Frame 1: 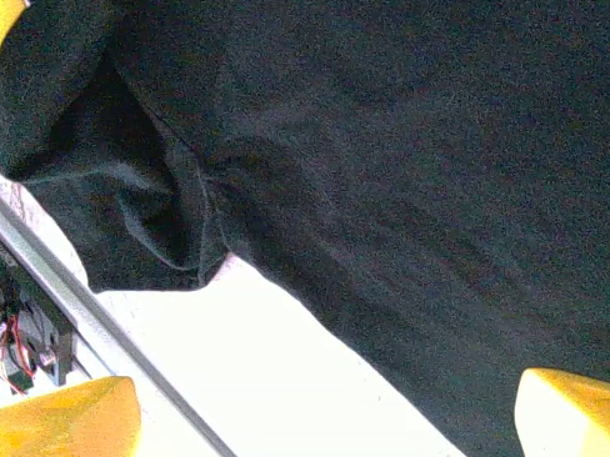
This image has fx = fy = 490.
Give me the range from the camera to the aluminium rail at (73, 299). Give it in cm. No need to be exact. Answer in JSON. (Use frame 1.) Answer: {"estimate_cm": 34}
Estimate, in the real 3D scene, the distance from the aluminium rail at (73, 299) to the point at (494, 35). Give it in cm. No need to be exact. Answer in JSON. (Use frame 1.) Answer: {"estimate_cm": 32}
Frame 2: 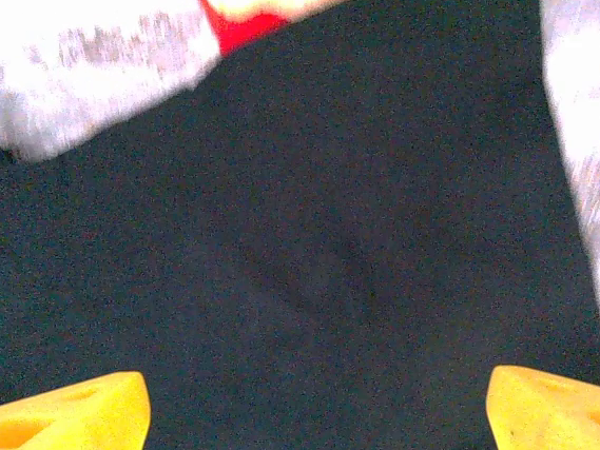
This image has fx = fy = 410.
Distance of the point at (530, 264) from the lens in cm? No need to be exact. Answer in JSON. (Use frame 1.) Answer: {"estimate_cm": 13}
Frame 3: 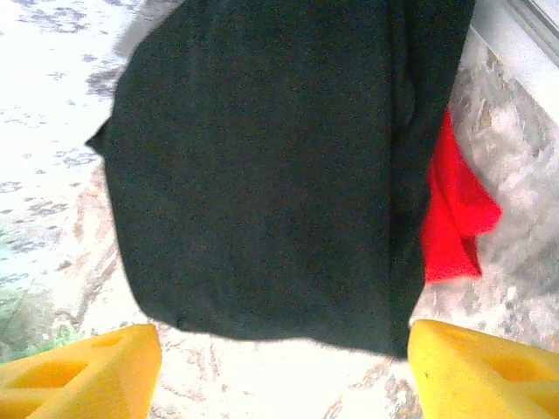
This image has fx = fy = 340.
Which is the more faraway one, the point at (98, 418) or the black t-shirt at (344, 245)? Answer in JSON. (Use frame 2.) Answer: {"estimate": "black t-shirt at (344, 245)"}
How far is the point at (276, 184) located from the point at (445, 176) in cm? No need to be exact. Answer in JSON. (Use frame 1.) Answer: {"estimate_cm": 7}
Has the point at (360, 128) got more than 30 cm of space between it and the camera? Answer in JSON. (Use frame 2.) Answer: {"estimate": false}
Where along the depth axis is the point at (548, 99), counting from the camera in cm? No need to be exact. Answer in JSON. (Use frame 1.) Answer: {"estimate_cm": 11}
